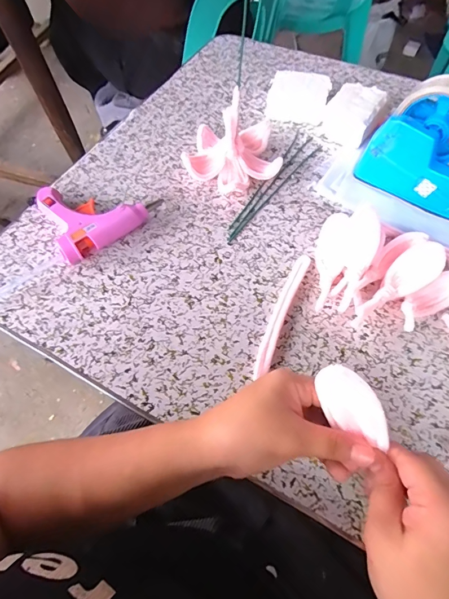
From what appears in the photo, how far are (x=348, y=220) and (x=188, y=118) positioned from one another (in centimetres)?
29.2

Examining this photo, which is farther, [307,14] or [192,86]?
[307,14]

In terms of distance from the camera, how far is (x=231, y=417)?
233mm

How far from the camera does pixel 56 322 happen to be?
366mm

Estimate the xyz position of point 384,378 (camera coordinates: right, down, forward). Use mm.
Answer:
(143, 70, 330)

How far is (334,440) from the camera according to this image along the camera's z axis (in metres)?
0.226

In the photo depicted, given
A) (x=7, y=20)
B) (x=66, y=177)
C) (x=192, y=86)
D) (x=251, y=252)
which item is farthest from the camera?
(x=7, y=20)

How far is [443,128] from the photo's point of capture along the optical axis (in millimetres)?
376

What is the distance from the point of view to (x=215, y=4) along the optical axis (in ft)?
2.166

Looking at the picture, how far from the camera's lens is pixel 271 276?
0.386m

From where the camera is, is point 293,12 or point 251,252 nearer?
point 251,252

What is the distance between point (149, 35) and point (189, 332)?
2.525 ft

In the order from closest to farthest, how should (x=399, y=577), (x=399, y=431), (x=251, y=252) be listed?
(x=399, y=577) < (x=399, y=431) < (x=251, y=252)

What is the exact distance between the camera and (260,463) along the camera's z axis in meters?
0.219

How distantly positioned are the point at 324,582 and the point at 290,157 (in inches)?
18.90

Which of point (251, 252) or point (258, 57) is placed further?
point (258, 57)

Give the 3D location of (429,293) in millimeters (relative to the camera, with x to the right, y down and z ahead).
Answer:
(199, -6, 356)

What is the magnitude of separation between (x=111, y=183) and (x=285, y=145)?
0.228 meters

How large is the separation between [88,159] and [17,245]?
0.499 ft

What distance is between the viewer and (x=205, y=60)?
23.20 inches

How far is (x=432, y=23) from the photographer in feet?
5.527

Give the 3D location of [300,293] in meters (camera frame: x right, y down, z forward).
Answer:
(0.077, -0.006, 0.372)

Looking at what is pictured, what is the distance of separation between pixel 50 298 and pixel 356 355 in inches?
12.17
